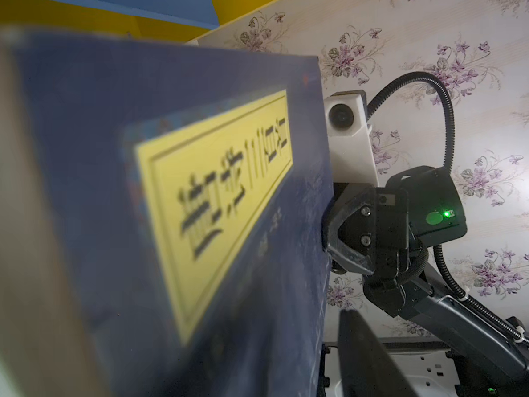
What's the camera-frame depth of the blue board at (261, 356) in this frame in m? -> Close to 0.093 m.
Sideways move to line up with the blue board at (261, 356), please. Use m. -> For the blue board at (261, 356): 0.003 m left.
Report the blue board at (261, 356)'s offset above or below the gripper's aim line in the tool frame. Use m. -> Shift 0.007 m down to line up.
